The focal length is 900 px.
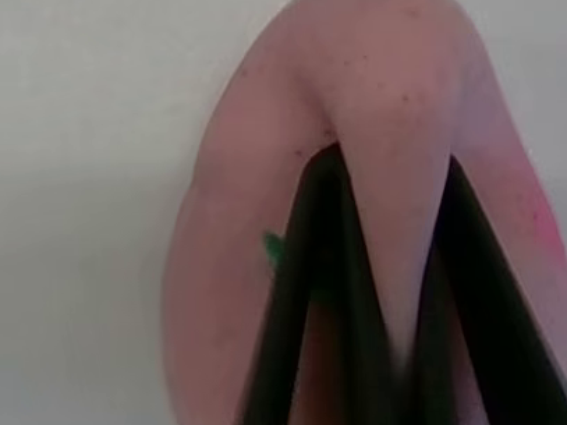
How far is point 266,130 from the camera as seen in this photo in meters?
0.148

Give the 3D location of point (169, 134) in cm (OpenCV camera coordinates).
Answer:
(-2.1, -1.4, 16.6)

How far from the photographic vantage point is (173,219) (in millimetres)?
166

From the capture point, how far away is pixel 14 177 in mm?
163

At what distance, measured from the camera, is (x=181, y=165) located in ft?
0.546

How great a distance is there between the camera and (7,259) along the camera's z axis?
16.4cm

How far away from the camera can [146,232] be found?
0.545 ft

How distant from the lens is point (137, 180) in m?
0.166

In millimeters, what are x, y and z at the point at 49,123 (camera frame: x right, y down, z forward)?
(-42, -16, 164)

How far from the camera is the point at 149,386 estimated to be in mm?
167

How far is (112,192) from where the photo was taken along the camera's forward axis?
6.50 inches
